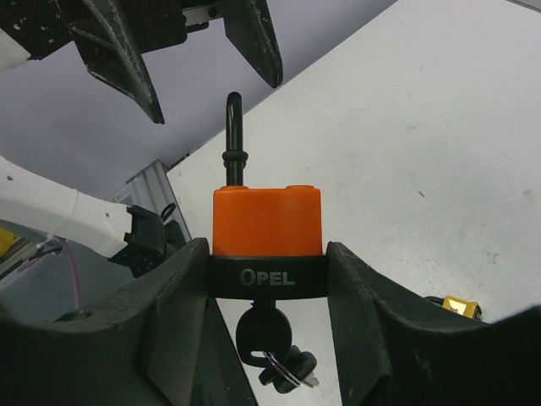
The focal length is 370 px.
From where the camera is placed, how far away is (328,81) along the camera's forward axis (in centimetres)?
72.6

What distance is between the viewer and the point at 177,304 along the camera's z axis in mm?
94

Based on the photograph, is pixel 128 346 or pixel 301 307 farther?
pixel 301 307

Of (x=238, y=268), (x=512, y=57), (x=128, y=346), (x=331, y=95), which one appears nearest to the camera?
(x=128, y=346)

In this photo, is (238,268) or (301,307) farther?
(301,307)

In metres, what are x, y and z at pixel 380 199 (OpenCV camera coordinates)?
(0.166, -0.006, 0.549)

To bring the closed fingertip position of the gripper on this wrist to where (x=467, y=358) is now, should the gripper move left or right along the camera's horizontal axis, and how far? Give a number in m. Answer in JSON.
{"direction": "right", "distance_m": 0.026}

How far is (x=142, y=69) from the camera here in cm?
15.7

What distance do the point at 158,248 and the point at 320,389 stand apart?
0.297 meters

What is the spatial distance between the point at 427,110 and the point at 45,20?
533 mm

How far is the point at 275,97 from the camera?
2.527ft

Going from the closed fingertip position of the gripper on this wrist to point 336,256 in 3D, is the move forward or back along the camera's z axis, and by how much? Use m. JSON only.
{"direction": "back", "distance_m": 0.027}

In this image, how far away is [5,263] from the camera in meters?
0.871

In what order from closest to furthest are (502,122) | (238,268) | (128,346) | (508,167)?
1. (128,346)
2. (238,268)
3. (508,167)
4. (502,122)

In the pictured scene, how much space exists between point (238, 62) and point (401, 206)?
0.443 m

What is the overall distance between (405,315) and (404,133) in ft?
1.866

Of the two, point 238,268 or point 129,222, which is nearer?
point 238,268

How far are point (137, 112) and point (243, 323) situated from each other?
0.677 m

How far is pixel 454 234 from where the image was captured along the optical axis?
18.81 inches

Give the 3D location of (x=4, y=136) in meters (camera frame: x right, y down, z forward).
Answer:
(-0.471, -0.118, 0.649)

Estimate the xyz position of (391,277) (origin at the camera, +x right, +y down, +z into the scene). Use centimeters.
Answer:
(16.1, 9.8, 48.6)

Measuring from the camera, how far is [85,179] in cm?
77.9

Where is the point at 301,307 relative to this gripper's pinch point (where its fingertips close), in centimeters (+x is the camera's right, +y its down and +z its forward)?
(4.5, 12.9, 36.8)

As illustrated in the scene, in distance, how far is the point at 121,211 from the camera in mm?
528

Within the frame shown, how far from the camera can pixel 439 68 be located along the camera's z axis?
625mm

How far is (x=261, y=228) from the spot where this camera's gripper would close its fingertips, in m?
0.016

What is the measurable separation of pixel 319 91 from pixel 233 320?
45.6 centimetres
